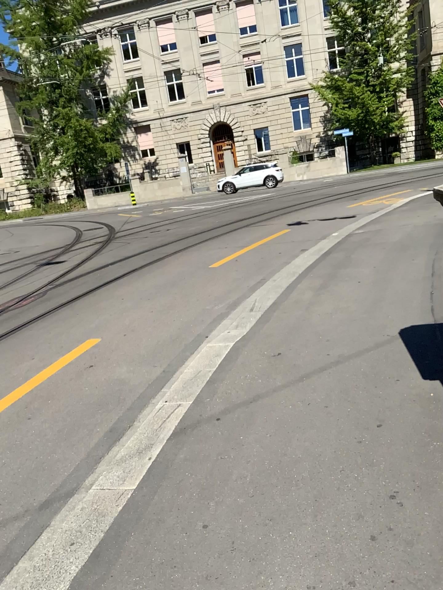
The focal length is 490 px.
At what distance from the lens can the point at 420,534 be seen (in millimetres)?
1734

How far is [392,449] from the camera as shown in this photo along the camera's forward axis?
2.22 m

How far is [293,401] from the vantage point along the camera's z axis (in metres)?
2.82

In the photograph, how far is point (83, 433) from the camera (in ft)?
9.80

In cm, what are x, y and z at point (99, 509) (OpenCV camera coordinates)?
(-55, 97, 221)

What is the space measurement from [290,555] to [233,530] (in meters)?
0.27

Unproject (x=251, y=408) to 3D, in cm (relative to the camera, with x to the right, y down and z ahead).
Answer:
(17, 66, 283)

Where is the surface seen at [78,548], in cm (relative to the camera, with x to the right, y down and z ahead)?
(-58, 103, 198)

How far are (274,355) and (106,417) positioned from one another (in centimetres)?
124

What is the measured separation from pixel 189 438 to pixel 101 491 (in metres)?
0.53

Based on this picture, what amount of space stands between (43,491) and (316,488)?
1.42m

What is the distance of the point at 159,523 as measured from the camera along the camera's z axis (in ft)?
6.67

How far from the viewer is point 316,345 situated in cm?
360

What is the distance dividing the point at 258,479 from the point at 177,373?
1.36m

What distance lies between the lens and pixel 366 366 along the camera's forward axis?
310 centimetres

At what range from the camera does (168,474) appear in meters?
2.35

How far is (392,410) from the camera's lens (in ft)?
8.31
